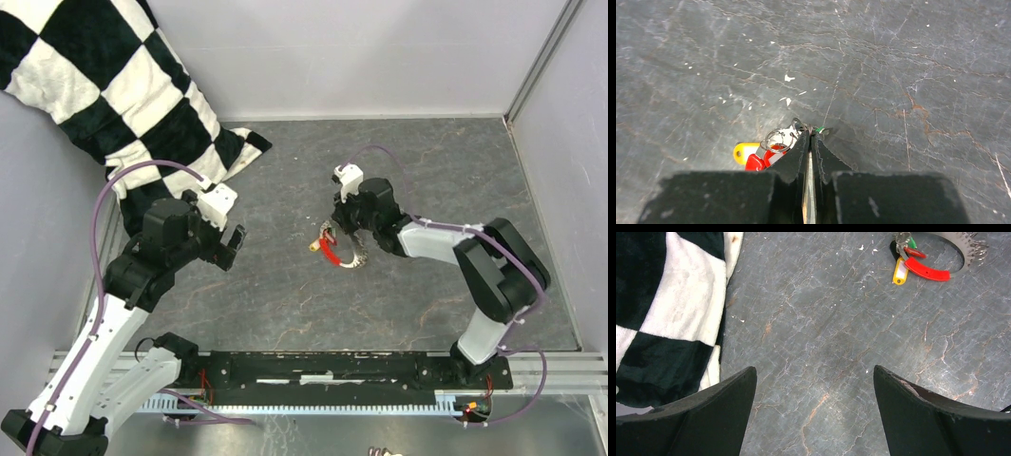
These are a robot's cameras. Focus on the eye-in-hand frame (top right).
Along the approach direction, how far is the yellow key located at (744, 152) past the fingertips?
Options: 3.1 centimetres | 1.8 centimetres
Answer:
1.8 centimetres
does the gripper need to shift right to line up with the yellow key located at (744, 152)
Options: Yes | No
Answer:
No
